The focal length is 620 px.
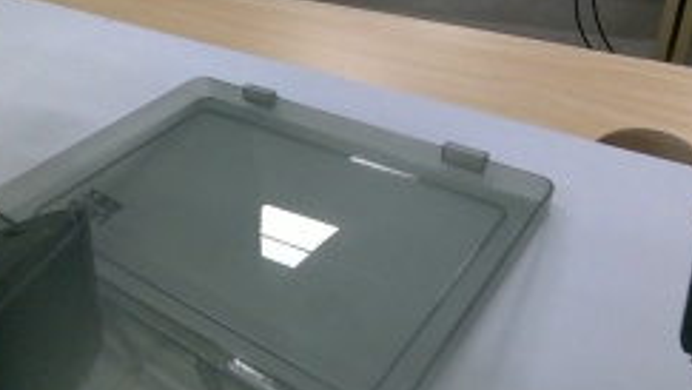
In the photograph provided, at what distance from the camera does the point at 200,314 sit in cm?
23.6

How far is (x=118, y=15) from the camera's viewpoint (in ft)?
1.57

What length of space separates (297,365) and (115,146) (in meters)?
0.17

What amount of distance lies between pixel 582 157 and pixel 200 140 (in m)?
0.18

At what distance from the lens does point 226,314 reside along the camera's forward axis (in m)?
0.23

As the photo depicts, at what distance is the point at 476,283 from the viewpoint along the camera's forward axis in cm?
22.9

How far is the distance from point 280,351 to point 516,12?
151.9 centimetres

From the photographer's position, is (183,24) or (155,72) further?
(183,24)

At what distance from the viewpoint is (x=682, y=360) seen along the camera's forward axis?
0.20 metres

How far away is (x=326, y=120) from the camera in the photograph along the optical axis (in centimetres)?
30.9

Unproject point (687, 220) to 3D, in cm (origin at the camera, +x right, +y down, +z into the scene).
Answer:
(12.9, 1.0, 23.6)

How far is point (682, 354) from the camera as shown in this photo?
7.83 inches

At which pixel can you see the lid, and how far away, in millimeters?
[300,229], 261 millimeters

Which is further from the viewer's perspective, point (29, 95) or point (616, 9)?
point (616, 9)

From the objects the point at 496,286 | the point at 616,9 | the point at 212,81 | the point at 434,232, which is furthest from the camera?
the point at 616,9

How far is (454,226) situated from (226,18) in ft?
0.91

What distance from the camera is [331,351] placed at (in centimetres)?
21.7

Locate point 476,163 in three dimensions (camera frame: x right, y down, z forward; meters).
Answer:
(0.056, -0.013, 0.265)
